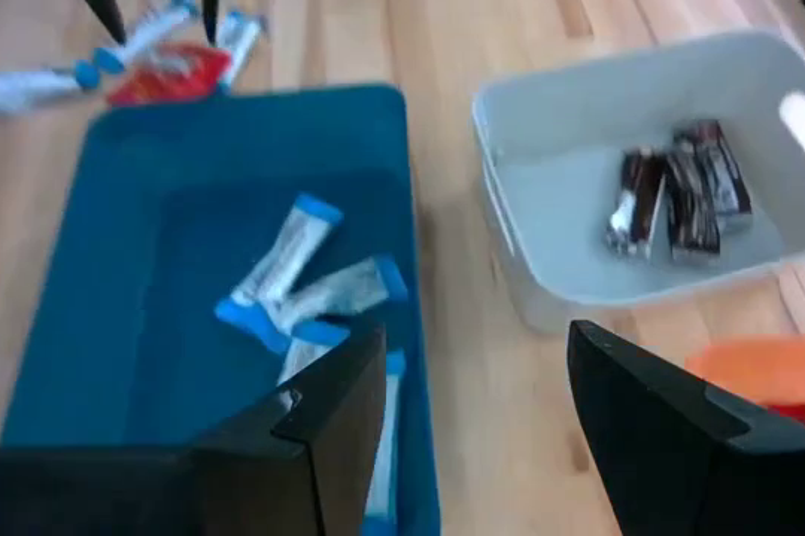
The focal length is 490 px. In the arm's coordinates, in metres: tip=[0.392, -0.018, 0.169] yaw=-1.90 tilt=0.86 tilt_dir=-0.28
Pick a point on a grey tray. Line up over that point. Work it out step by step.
Grey tray: pixel (567, 110)
Spot straight below the gripper: (479, 452)
Error right in the picture ≈ 0.061 m
Error up in the picture ≈ 0.192 m
Picture right, in the arm's axes = (cos(yaw), sin(yaw)) = (cos(-1.90), sin(-1.90)) = (-0.323, -0.946)
Picture up, in the arm's axes = (-sin(yaw), cos(yaw)) = (0.946, -0.323)
Move = error right · picture right + error up · picture up = 0.061 · (-0.323, -0.946) + 0.192 · (0.946, -0.323) = (0.162, -0.120) m
Target = tip + move = (0.392, -0.018) + (0.162, -0.120) = (0.554, -0.138) m
Length of the move = √(0.162² + (-0.120)²) = 0.202 m
Lined up before the move (within 0.02 m)? 0.202 ≥ 0.02, so no
